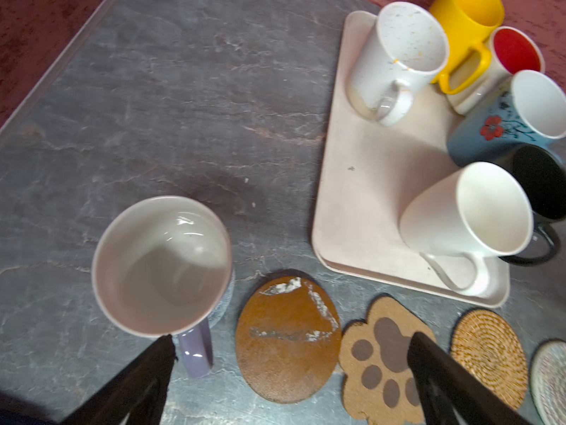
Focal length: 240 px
sideways offset the pale white ceramic mug located at [401, 33] vs gripper
(Unit: inches) A rough figure will do.
Right by 6 inches.
Suppose you drive the end effector forward by 1 inch. Would you still come up short of the brown paw-shaped coaster located at [380, 388]? Answer yes or no.
Yes.
Is the cream rectangular plastic tray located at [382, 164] positioned to the left or right of the gripper in this frame?
Right.
i need the depth for the cream rectangular plastic tray
(Unit: inches) A rough figure will do.
About 13 inches.
how much left or right till im lined up with the brown paw-shaped coaster located at [380, 388]
(Unit: inches) A rough figure will do.
Right by 4 inches.
